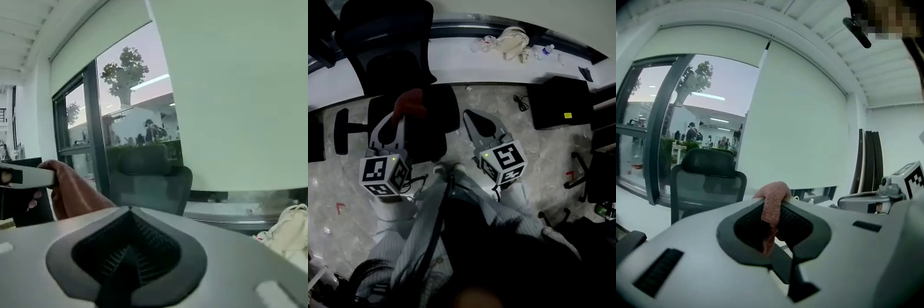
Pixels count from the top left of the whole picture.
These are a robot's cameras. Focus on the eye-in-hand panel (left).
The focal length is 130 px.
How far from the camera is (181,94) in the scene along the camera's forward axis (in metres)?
0.71

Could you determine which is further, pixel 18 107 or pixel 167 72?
pixel 18 107

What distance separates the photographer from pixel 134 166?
31.58 inches

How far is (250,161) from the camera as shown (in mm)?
598

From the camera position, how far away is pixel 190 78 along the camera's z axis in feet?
2.20

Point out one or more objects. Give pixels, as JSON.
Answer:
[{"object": "cloth", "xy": [71, 188]}]

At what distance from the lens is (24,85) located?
5.577 feet

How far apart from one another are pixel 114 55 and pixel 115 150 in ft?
2.83

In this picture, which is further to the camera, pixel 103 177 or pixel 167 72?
pixel 103 177

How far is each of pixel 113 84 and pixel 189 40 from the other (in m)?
0.71

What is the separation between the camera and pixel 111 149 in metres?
1.22

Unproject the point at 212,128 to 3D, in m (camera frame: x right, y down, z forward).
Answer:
(0.306, -0.126, 0.667)

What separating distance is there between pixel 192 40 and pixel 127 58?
1.763ft

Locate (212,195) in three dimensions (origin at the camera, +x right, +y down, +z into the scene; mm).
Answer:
(553, 395, 1209)

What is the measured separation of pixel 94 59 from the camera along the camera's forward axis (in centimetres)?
100.7

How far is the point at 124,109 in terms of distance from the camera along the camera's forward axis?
1.03 m

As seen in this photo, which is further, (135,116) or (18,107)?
(18,107)

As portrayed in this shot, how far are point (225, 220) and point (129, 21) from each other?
1.69 meters
